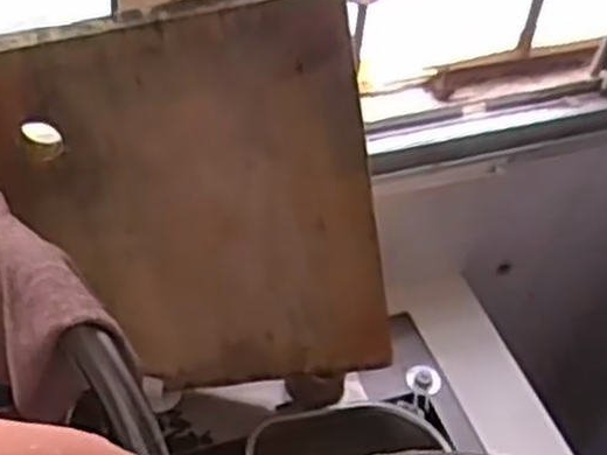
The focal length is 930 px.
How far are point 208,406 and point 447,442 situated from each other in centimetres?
20.5

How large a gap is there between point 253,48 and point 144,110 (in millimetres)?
82

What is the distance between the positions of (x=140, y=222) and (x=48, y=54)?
142mm

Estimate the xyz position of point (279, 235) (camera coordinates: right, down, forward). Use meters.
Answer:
(-0.017, 0.005, 0.655)

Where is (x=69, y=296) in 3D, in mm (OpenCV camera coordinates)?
(-115, 34, 446)

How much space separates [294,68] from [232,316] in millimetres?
236

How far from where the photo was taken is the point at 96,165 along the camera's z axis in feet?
1.969

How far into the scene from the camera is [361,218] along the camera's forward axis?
648 mm

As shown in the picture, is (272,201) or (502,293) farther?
(502,293)

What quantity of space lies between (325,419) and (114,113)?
34.2 cm

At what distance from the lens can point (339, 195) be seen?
629 mm

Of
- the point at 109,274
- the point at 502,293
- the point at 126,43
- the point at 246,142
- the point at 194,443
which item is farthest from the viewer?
the point at 502,293

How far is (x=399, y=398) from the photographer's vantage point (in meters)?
0.820

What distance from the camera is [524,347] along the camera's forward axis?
3.351ft

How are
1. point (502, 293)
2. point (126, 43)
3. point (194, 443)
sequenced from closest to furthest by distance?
point (126, 43)
point (194, 443)
point (502, 293)

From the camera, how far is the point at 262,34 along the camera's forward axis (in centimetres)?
53.8

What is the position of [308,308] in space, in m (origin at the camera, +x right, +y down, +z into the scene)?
(0.003, 0.062, 0.713)

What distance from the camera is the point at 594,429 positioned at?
1.046 meters

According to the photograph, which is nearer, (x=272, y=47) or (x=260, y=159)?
(x=272, y=47)

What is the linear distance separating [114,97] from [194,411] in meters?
0.326

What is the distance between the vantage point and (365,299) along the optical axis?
0.702 m

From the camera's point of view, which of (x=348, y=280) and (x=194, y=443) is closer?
(x=348, y=280)

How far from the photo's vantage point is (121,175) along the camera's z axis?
607mm
